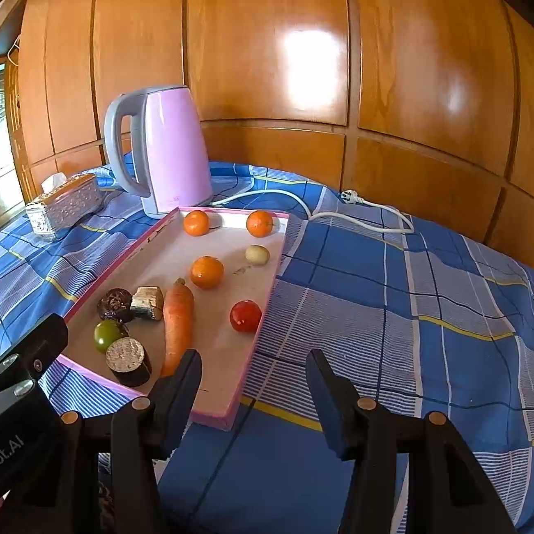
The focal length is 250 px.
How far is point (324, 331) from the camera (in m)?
0.238
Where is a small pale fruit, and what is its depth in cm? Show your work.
Position in the image: (257, 255)
Edges: (245, 255), (270, 255)
Size in pixels = 270 − 245 = 25 px
Physical size ≈ 3.0 cm
Distance = focal length × physical size / size in pixels = 250 × 3.0 / 25 = 30.0 cm
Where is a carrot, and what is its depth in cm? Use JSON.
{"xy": [177, 325], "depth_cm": 20.8}
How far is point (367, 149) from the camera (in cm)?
43.0
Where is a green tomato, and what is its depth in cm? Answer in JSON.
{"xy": [107, 335], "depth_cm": 19.0}
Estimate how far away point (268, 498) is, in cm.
12.4
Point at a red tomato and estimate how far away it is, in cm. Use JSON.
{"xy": [245, 316], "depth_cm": 21.9}
